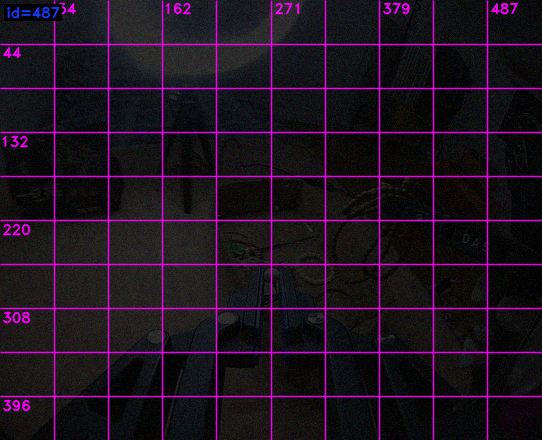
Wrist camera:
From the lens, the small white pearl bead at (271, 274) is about 4.8 in away.
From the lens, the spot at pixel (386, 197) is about 7.2 in away.
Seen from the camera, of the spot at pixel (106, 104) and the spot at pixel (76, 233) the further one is the spot at pixel (106, 104).
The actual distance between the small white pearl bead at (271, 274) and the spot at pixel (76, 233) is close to 13.1 in.
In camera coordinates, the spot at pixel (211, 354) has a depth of 2.3 in.
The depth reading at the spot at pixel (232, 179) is 18.0 in.
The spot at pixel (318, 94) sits 68.1 in from the camera.
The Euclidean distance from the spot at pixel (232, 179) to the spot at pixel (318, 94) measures 66.7 in.
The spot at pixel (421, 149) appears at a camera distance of 103.7 in.
